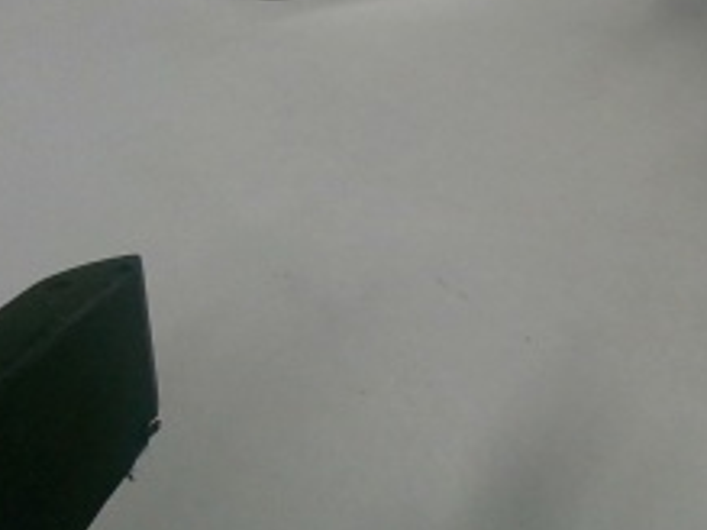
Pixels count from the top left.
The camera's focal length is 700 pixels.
[request] At what distance from the camera does the surface at 472,260 appear? Use cm. Roughly is fine. Tell me briefly.
[reply] Looks like 20 centimeters.
[request] Report the point-to-point distance between the surface at 234,53 and the surface at 50,473. Use cm. Roughly is fine. Tell me briefly.
[reply] That's roughly 20 centimeters.
[request] Of the surface at 524,211 and the surface at 479,37, which one is farther from the camera? Tell me briefly.
[reply] The surface at 479,37 is farther.
